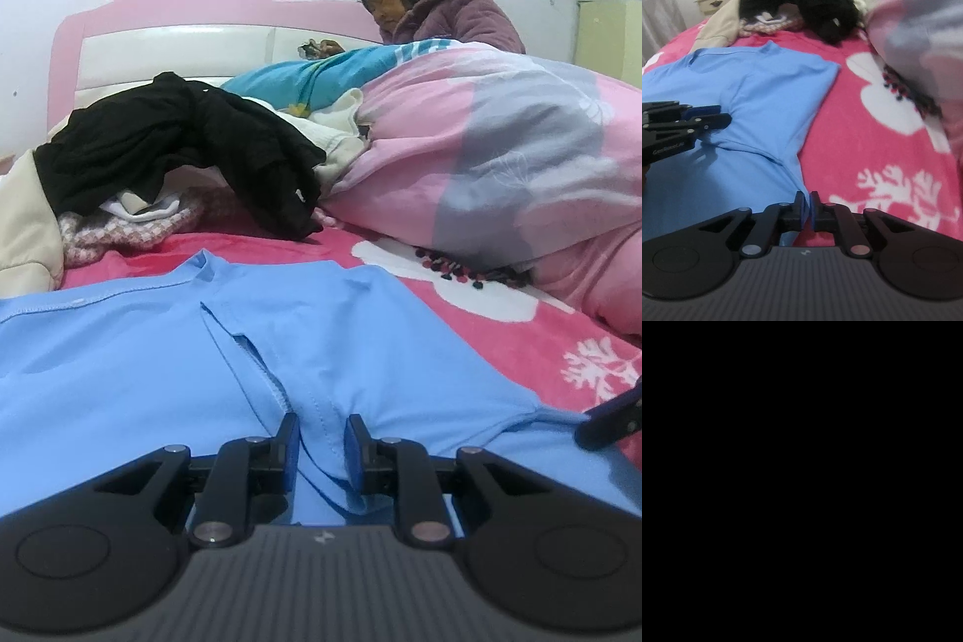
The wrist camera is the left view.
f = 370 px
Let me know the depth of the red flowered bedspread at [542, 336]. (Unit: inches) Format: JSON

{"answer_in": 10.0}

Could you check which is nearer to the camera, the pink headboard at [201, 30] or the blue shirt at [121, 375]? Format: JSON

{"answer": "blue shirt"}

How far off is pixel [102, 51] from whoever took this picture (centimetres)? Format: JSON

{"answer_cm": 77.6}

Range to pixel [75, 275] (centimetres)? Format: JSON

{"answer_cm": 27.8}

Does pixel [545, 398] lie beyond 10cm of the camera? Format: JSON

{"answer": true}

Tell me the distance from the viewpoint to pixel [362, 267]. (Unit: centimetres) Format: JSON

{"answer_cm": 29.0}

